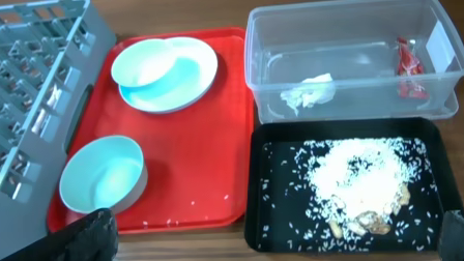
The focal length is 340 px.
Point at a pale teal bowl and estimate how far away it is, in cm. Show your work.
Pixel: (105, 174)
Edges: (62, 174), (146, 174)
Span in the image = 146 − 62 = 84 px
Physical span ≈ 11.9 cm
Distance = focal length × physical span / span in the image = 340 × 11.9 / 84 = 48.2 cm
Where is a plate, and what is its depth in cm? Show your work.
Pixel: (178, 89)
Edges: (141, 110), (207, 46)
Span in the image = √((207 − 141)² + (110 − 46)²) = 92 px
Physical span ≈ 17.0 cm
Distance = focal length × physical span / span in the image = 340 × 17.0 / 92 = 62.8 cm
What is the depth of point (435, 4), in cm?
54.5
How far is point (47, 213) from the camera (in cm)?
48.0
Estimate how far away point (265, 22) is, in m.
0.587
